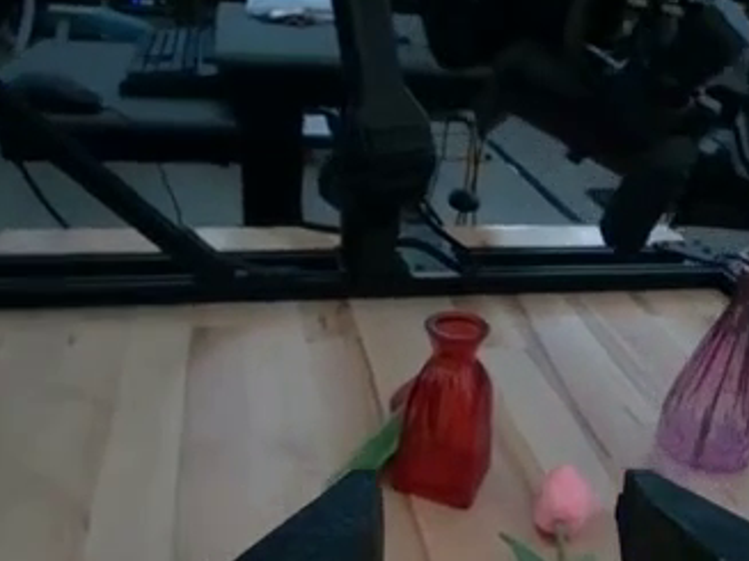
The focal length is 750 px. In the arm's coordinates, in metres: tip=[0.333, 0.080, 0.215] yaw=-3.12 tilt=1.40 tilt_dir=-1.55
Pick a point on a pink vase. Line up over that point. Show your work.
Pink vase: at (720, 388)
Going straight down, the gripper lands: below the picture
Error right in the picture ≈ 0.181 m
Error up in the picture ≈ 0.332 m
Picture right, in the arm's axes = (cos(yaw), sin(yaw)) = (cos(-3.12), sin(-3.12)) = (-1.000, -0.022)
Picture up, in the arm's axes = (-sin(yaw), cos(yaw)) = (0.022, -1.000)
Move = error right × picture right + error up × picture up = 0.181 × (-1.000, -0.022) + 0.332 × (0.022, -1.000) = (-0.174, -0.336) m
Target = tip + move = (0.333, 0.080) + (-0.174, -0.336) = (0.159, -0.256) m
Length of the move = √((-0.174)² + (-0.336)²) = 0.378 m
Lined up already (within 0.02 m)? 0.378 ≥ 0.02, so no
